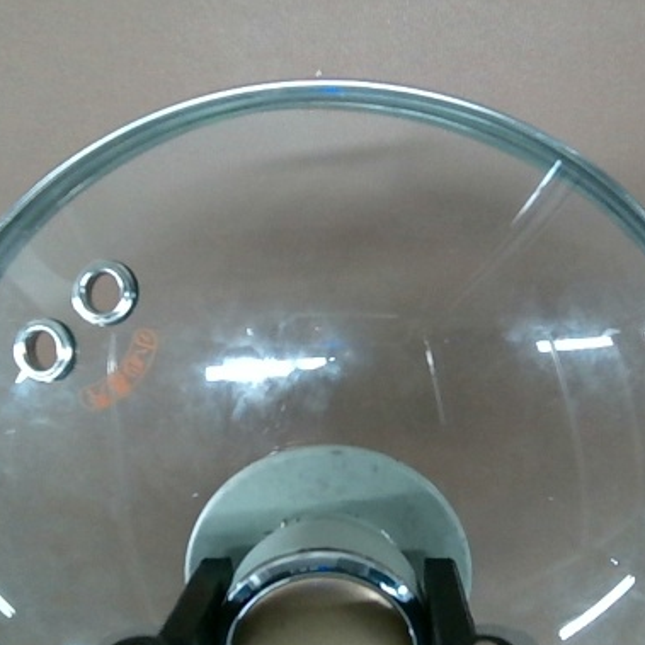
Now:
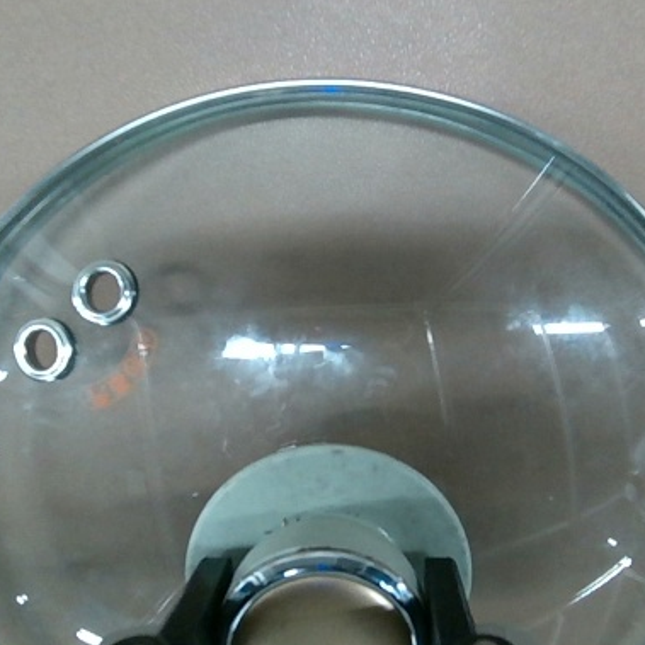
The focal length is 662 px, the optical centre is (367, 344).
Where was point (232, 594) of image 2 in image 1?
moved
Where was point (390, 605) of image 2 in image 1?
moved
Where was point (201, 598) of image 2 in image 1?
on the gripper
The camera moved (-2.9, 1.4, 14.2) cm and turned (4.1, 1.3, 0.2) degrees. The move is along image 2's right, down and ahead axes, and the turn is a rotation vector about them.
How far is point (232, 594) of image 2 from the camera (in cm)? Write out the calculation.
In image 1: it moved, so can't triangulate
Estimated depth ≈ 13.5 cm
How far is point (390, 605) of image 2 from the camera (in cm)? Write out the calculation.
In image 1: it moved, so can't triangulate
Estimated depth ≈ 13.5 cm
